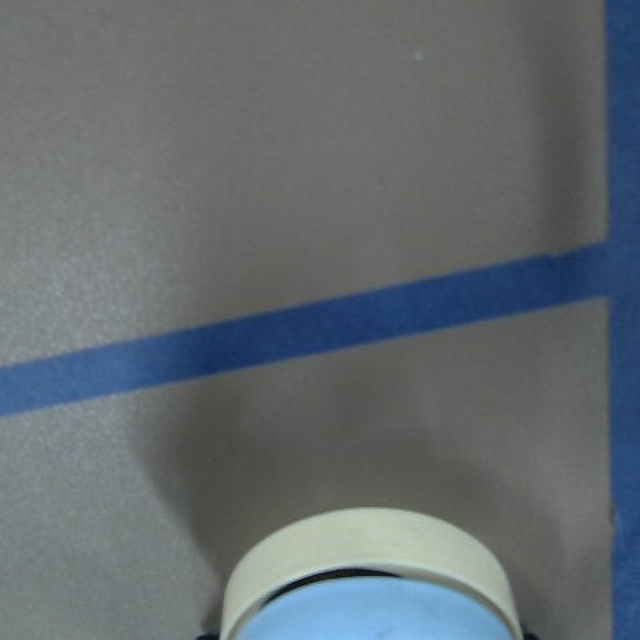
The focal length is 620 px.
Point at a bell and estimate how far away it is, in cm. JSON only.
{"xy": [368, 607], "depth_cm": 11.0}
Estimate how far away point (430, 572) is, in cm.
11.9
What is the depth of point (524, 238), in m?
0.114
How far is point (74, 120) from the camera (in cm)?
10.3
